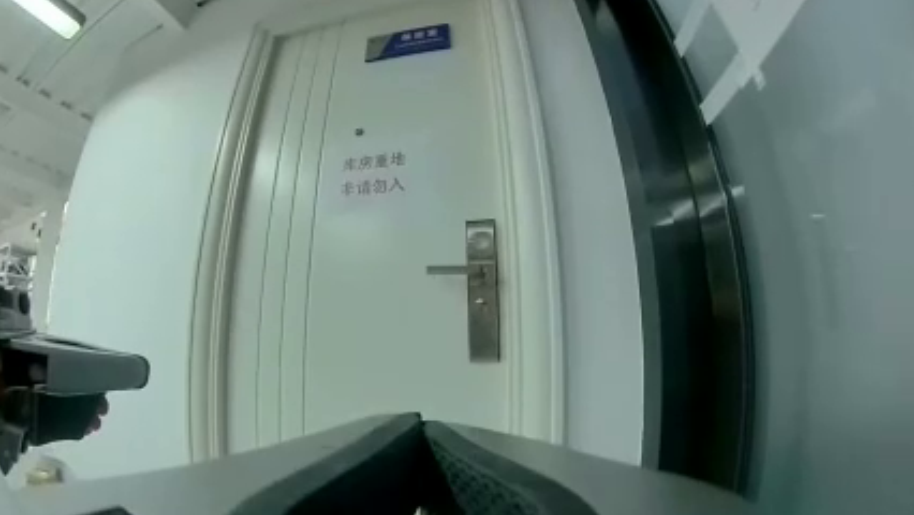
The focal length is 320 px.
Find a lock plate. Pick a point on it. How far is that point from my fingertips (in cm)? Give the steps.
Where the fingertips would meet: at (409, 409), depth ≈ 10.7 cm
Lock plate: at (483, 290), depth ≈ 75.7 cm
Forward = object depth - fingertip depth = 75.7 - 10.7 = 65.0 cm
Right of the fingertips ≈ 13.5 cm
Down from the fingertips ≈ 2.5 cm
Distance = √(forward² + right² + down²) = √(65.0² + 13.5² + 2.5²) = 66.4 cm
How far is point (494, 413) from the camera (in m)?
0.694
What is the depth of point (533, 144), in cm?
76.1
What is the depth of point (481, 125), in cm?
85.5
